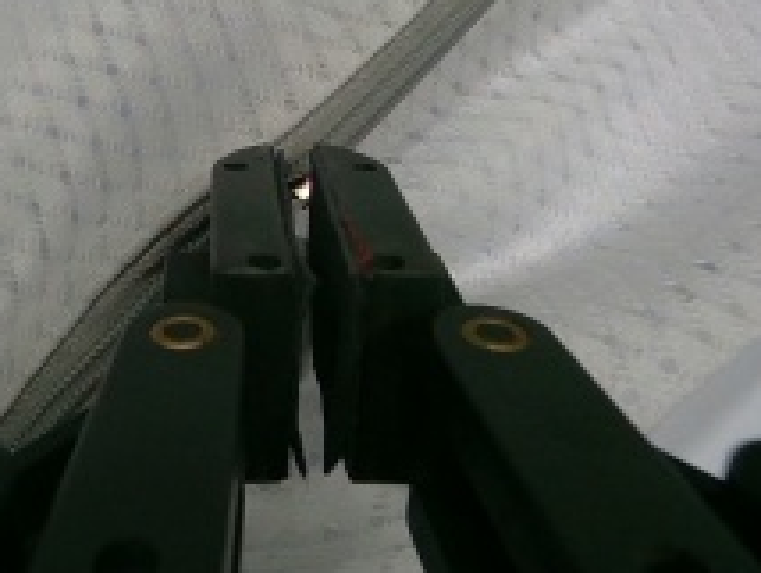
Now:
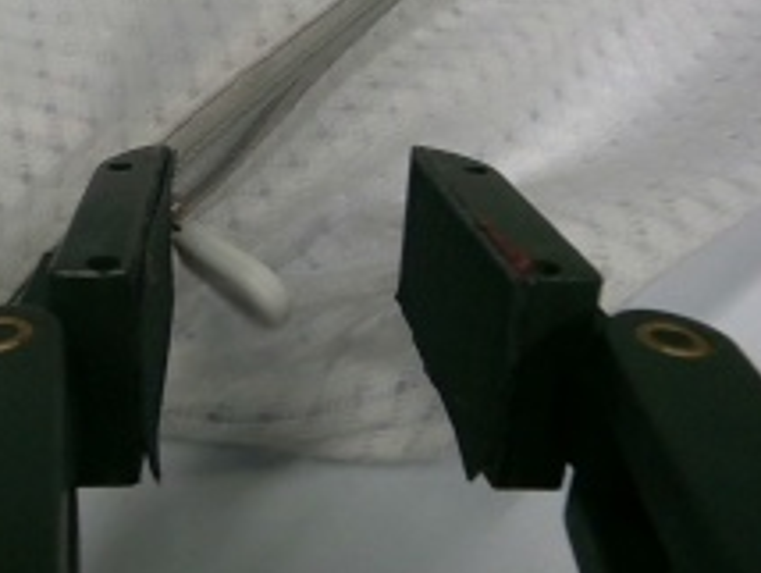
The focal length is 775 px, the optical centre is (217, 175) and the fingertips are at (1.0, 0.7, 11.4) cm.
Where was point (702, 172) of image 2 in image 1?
[725, 268]
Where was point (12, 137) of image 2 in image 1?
out of view
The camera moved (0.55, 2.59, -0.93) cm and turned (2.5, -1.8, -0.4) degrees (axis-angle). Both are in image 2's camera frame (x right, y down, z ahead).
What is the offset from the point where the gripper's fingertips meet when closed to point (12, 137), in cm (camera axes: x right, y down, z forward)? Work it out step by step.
Match in image 1: out of view, so can't triangulate
Depth by eye ≈ 13.0 cm
Right of the camera = (x - centre x) * depth / focal length = (12 - 217) * 13.0 / 775 = -3.4 cm
Down from the camera = (y - centre y) * depth / focal length = (137 - 175) * 13.0 / 775 = -0.6 cm
Offset = (right, down, depth) - fingertips = (-3.4, -0.6, 13.0) - (1.0, 0.7, 11.4) = (-4.4, -1.3, 1.6) cm
Is that point where the fingertips would close? no
